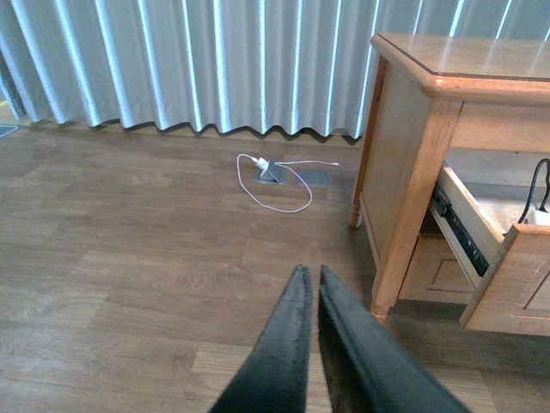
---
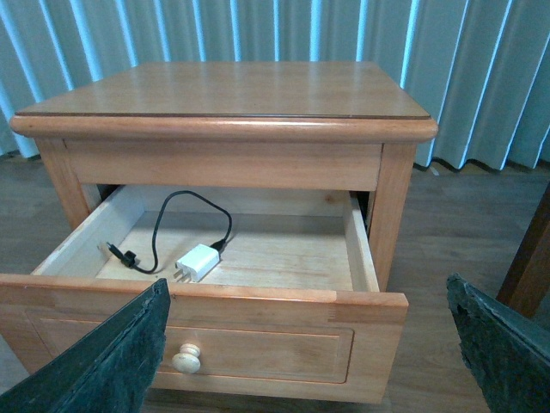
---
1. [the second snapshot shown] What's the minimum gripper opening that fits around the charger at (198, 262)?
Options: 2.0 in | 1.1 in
2.0 in
